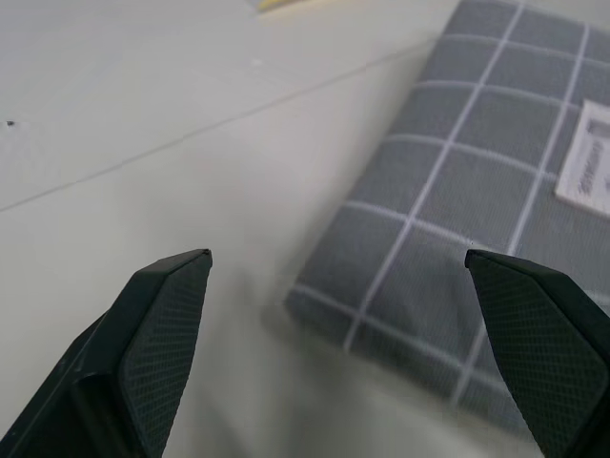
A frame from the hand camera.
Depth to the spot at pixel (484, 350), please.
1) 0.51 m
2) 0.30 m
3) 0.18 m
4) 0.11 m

4

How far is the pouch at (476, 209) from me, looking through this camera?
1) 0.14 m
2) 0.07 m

1

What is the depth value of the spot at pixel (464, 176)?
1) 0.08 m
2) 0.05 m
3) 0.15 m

3

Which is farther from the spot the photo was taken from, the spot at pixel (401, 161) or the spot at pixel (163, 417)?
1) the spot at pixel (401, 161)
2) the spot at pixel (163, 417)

1

